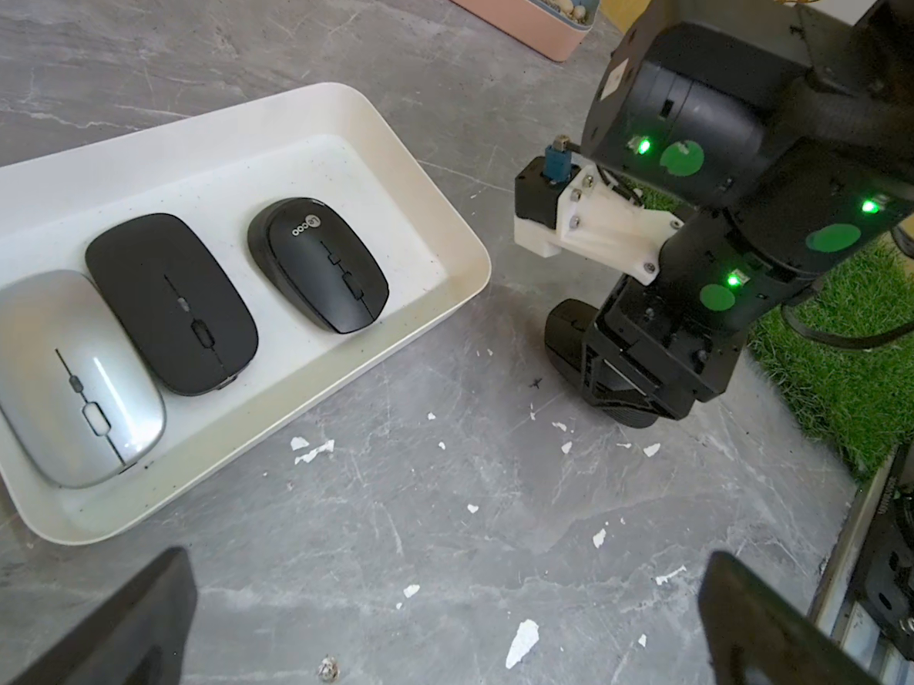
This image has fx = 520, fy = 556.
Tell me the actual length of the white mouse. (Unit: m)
0.107 m
